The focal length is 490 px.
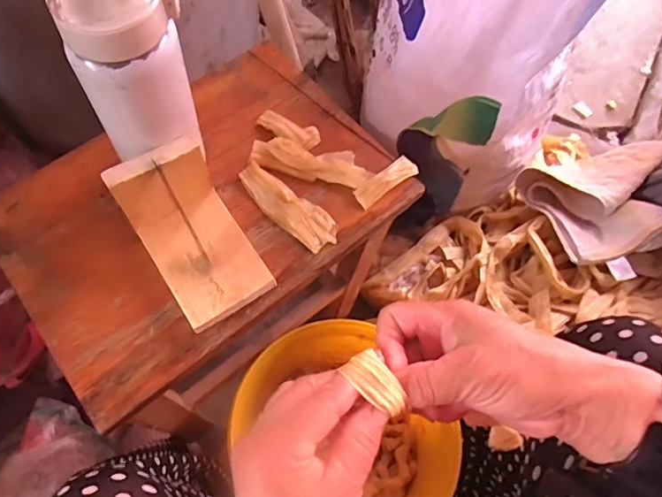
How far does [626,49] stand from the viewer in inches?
44.15

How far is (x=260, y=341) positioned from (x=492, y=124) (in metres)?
0.383

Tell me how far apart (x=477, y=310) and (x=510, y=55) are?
34.5cm

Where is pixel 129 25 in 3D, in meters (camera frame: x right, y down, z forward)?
(-0.120, -0.133, 0.285)

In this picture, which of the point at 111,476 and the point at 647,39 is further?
the point at 647,39

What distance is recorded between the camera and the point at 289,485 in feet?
0.763

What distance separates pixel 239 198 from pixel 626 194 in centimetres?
58.4

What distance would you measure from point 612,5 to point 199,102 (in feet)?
3.403

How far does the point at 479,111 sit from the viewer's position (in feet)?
1.966

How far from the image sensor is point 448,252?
0.801 m

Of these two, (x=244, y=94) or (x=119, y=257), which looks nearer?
(x=119, y=257)

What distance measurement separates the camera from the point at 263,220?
0.438m

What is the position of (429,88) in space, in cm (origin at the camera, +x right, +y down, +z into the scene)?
(11.1, -18.3, 57.7)

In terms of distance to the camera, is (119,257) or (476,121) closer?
(119,257)

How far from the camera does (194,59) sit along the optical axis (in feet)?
1.873

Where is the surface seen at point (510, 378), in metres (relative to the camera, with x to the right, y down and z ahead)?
(0.093, 0.068, 0.268)

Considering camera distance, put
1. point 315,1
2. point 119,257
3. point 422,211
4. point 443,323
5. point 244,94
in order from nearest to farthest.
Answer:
point 443,323 < point 119,257 < point 244,94 < point 422,211 < point 315,1

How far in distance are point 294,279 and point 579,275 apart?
51.0 cm

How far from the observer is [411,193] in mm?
458

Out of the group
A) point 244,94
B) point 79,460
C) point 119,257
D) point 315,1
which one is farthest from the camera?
point 315,1

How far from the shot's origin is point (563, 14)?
479 millimetres

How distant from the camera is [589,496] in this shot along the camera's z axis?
0.924 feet

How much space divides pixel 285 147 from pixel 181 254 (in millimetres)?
136
